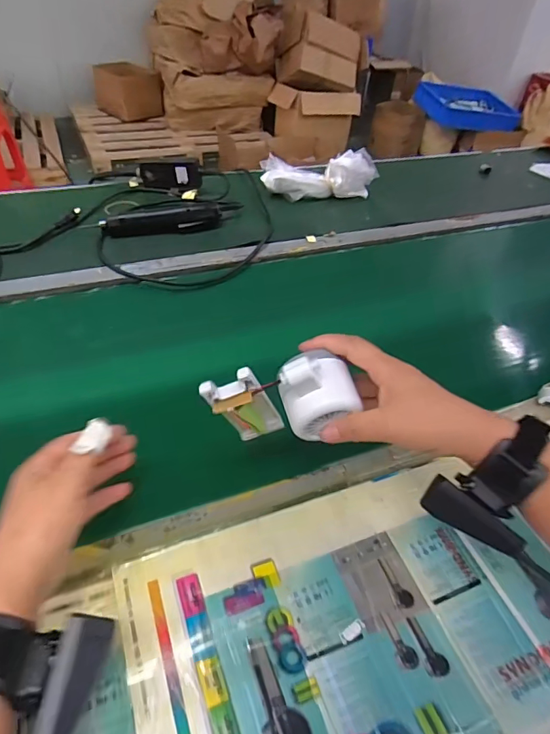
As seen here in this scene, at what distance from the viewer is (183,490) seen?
561 millimetres

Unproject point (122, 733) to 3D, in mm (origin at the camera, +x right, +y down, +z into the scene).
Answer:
(-101, 241, 307)

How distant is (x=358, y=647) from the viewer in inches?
14.13

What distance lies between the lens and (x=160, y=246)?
77.5cm

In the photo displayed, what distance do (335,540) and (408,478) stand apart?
10.2cm

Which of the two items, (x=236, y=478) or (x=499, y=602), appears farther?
(x=236, y=478)

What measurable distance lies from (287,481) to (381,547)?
10.5cm

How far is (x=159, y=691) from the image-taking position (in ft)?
1.071

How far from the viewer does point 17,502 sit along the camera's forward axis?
295 millimetres

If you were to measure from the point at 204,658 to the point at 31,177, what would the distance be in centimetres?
275.4

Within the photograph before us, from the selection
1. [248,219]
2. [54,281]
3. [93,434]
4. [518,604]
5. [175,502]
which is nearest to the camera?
[93,434]

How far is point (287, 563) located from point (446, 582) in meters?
0.137

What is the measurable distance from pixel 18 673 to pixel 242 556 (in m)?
0.182

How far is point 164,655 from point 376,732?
0.515 feet

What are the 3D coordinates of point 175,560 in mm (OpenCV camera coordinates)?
(-83, 161, 389)

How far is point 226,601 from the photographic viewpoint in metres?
0.373

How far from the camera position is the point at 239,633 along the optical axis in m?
0.358

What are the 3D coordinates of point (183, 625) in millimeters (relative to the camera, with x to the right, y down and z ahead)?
(-70, 198, 357)

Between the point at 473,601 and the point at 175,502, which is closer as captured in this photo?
the point at 473,601

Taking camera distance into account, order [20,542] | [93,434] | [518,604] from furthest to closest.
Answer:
[518,604] → [93,434] → [20,542]

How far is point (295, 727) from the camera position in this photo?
1.041 feet

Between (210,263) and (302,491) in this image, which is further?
(210,263)

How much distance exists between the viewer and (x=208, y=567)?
38.8 centimetres
